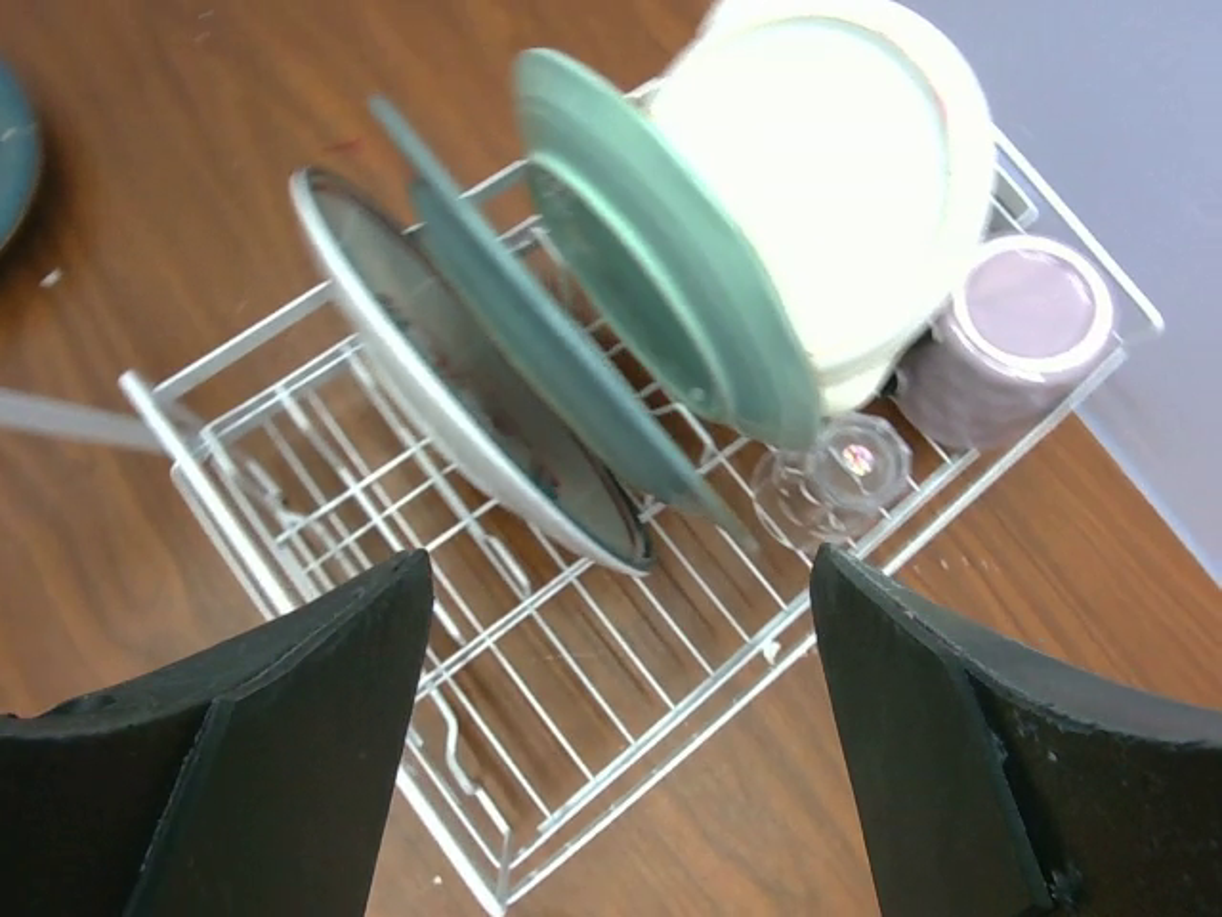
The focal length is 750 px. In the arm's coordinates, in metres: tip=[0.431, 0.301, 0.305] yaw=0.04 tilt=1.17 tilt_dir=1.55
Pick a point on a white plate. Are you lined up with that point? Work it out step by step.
White plate: at (413, 342)
Going straight down, the gripper lands at: (554, 643)
Offset right in the picture: about -0.050 m
Offset up in the picture: about 0.066 m
Picture right, in the arm's axes = (cos(yaw), sin(yaw)) = (cos(0.04), sin(0.04)) = (0.999, 0.040)
Picture up, in the arm's axes = (-sin(yaw), cos(yaw)) = (-0.040, 0.999)
Move = offset right * picture right + offset up * picture up = -0.050 * (0.999, 0.040) + 0.066 * (-0.040, 0.999) = (-0.053, 0.064) m
New position = tip + move = (0.431, 0.301) + (-0.053, 0.064) = (0.378, 0.365) m
Length of the move = sqrt((-0.053)^2 + 0.064^2) = 0.083 m
Lined up (within 0.02 m)? 0.083 >= 0.02, so no
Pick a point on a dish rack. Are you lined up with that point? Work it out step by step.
Dish rack: at (575, 679)
Going straight down, the gripper lands at: (554, 643)
Offset right in the picture: about 0.012 m
Offset up in the picture: about -0.019 m
Picture right, in the arm's axes = (cos(yaw), sin(yaw)) = (cos(0.04), sin(0.04)) = (0.999, 0.040)
Picture up, in the arm's axes = (-sin(yaw), cos(yaw)) = (-0.040, 0.999)
Move = offset right * picture right + offset up * picture up = 0.012 * (0.999, 0.040) + (-0.019) * (-0.040, 0.999) = (0.013, -0.019) m
New position = tip + move = (0.431, 0.301) + (0.013, -0.019) = (0.444, 0.282) m
Length of the move = sqrt(0.013^2 + (-0.019)^2) = 0.023 m
Lined up (within 0.02 m)? 0.023 >= 0.02, so no
